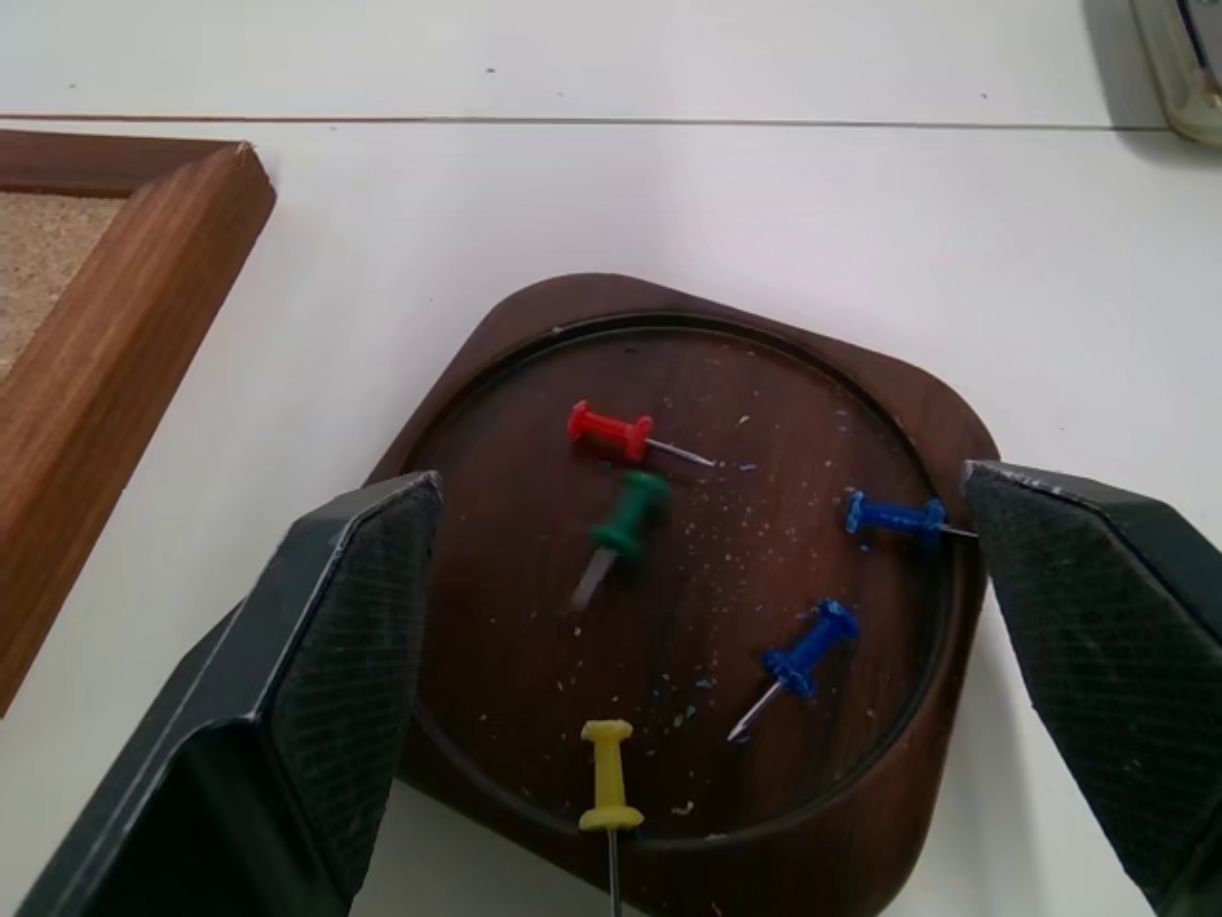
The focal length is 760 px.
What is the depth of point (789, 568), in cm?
12.1
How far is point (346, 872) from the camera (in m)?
0.066
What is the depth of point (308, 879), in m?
0.062
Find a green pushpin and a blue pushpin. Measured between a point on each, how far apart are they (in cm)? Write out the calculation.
Green pushpin: pixel (617, 539), depth ≈ 12.3 cm
Blue pushpin: pixel (791, 669), depth ≈ 11.1 cm
Difference across the image ≈ 3.1 cm
Depth difference = 12.3 - 11.1 = 1.2 cm
Distance = √(difference across the image² + depth difference²) = √(3.1² + 1.2²) = 3.3 cm
